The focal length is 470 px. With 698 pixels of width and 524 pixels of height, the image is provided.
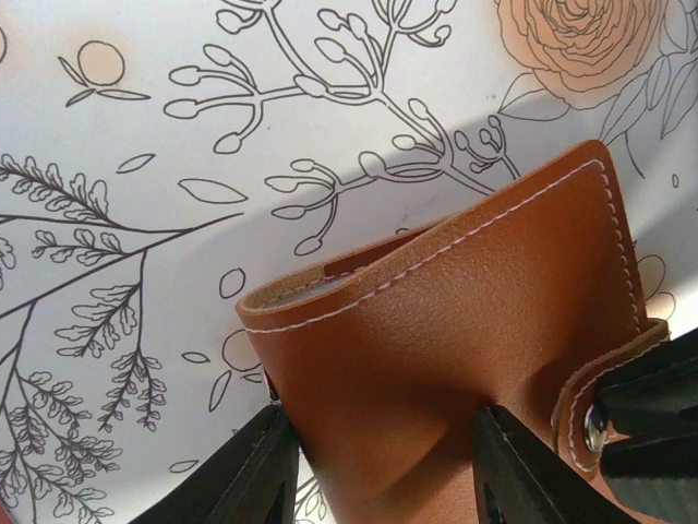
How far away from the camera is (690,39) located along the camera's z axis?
0.314ft

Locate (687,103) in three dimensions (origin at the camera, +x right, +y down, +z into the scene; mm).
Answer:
(75, -35, 100)

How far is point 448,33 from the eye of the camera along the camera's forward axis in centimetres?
8.6

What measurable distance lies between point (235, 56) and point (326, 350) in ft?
0.17

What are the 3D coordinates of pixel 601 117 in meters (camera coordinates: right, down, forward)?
(0.054, -0.031, 0.096)

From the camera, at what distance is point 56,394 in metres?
0.09

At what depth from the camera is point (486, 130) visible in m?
0.09

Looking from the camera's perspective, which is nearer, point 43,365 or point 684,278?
point 43,365

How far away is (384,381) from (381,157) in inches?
1.62

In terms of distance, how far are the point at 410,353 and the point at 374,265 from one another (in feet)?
0.06

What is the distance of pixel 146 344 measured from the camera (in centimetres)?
9.0

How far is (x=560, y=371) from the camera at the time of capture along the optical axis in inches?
3.65

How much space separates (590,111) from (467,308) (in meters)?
0.05

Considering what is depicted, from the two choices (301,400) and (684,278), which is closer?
(301,400)

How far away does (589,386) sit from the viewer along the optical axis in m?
0.09

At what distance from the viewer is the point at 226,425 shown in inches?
3.81
